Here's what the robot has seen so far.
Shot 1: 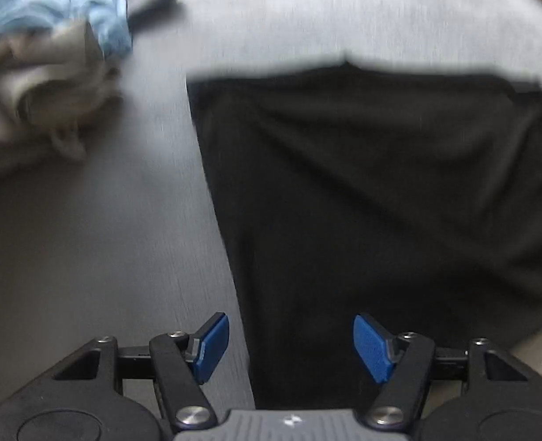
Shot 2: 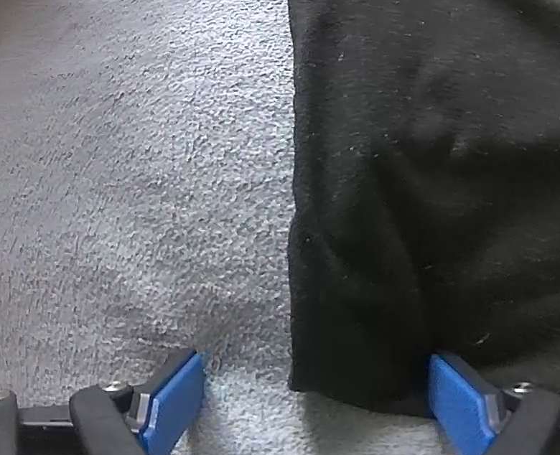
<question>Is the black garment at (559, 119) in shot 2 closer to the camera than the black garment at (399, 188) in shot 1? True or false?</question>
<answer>True</answer>
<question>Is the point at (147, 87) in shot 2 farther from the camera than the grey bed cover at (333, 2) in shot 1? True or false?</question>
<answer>False</answer>
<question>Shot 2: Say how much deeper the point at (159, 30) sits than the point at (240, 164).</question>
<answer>2.7 cm</answer>
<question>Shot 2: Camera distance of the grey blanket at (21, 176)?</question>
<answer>18.2 cm</answer>
